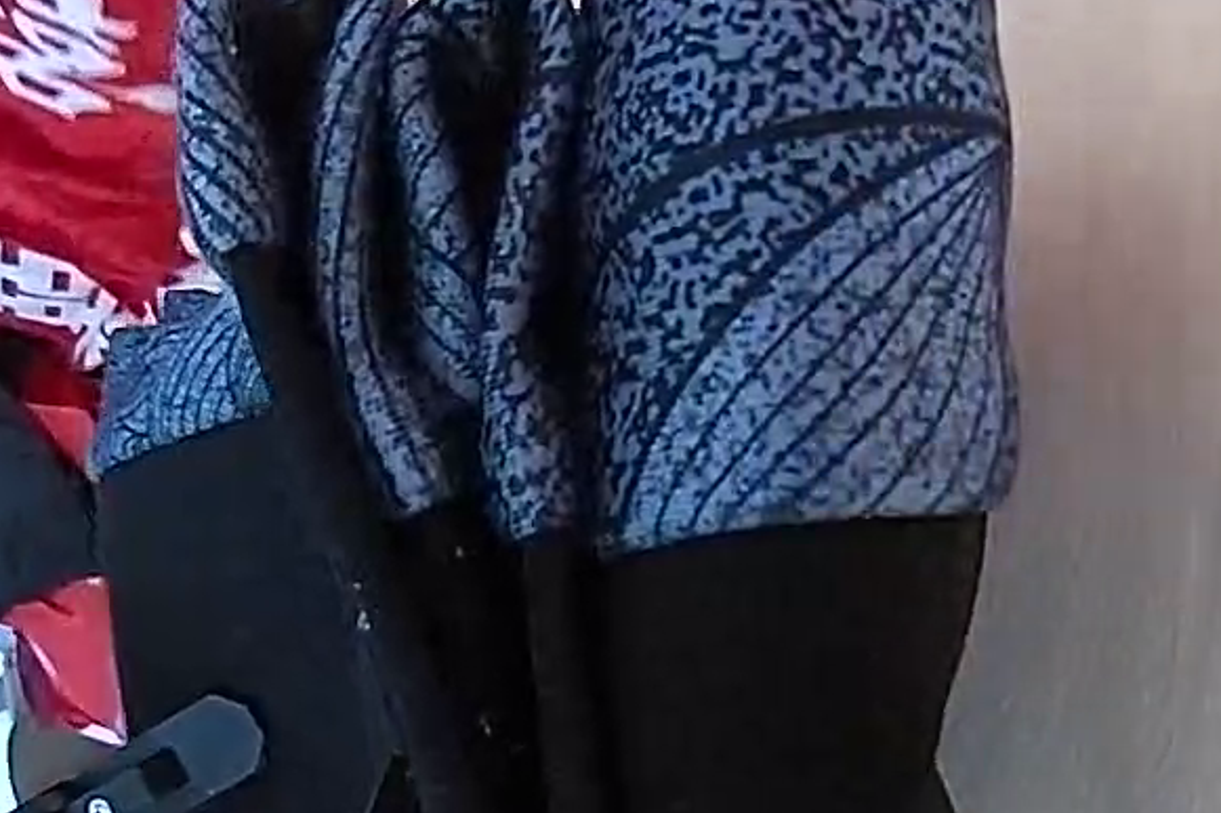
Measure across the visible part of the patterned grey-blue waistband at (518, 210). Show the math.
True span ~ 6.2 cm
Edges: (190, 218), (1008, 200)
Span in the image = sqrt((1008 - 190)**2 + (218 - 200)**2) = 818 px
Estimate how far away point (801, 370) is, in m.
0.088
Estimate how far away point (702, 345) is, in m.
0.088
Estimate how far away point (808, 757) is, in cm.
8.9
